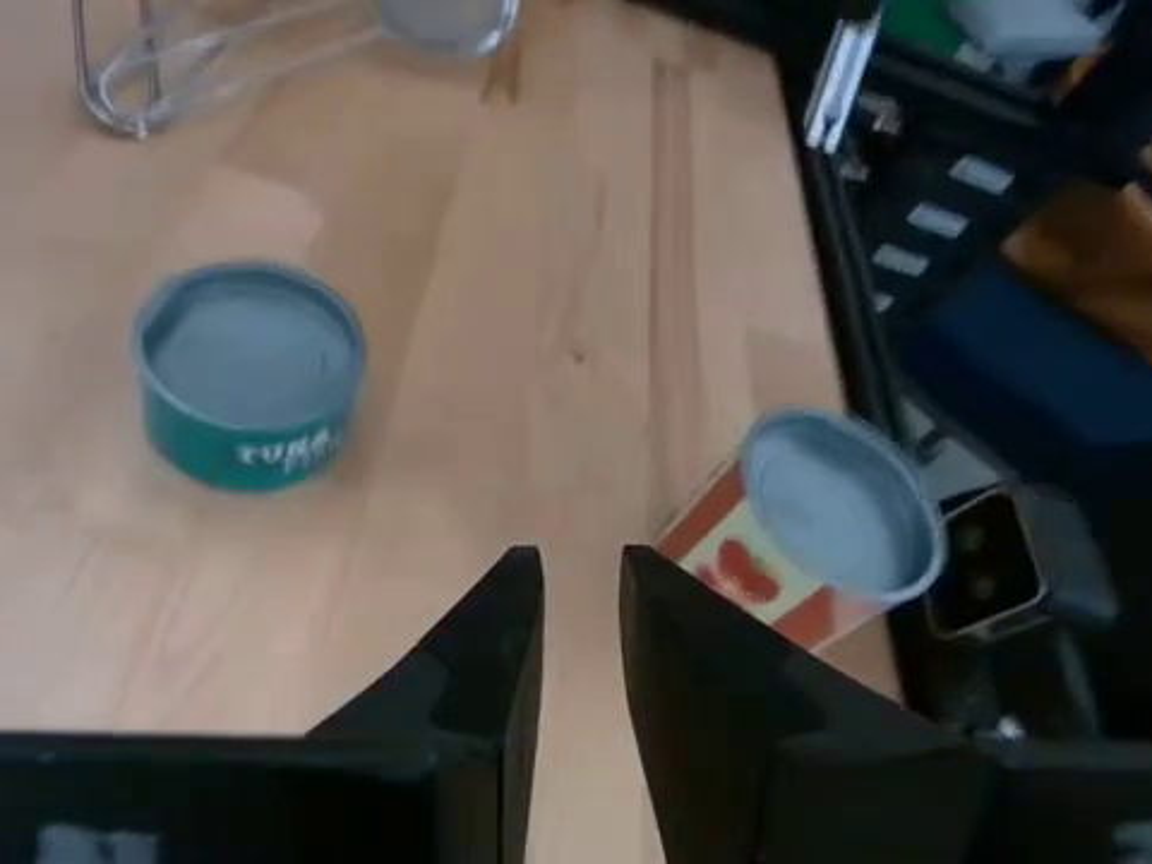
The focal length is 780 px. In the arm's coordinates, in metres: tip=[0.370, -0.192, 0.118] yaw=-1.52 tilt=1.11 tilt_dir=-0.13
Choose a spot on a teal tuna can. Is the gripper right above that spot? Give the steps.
Teal tuna can: at (248, 334)
Where the gripper would land: (386, 808)
Gap right in the image ≈ -0.062 m
Gap up in the image ≈ 0.119 m
Image right, in the arm's axes = (cos(yaw), sin(yaw)) = (cos(-1.52), sin(-1.52)) = (0.051, -0.999)
Image up, in the arm's axes = (-sin(yaw), cos(yaw)) = (0.999, 0.051)
Move = gap right × image right + gap up × image up = -0.062 × (0.051, -0.999) + 0.119 × (0.999, 0.051) = (0.116, 0.068) m
Goal = tip + move = (0.370, -0.192) + (0.116, 0.068) = (0.486, -0.124) m
Length of the move = √(0.116² + 0.068²) = 0.134 m
Lined up (within 0.02 m)? 0.134 ≥ 0.02, so no
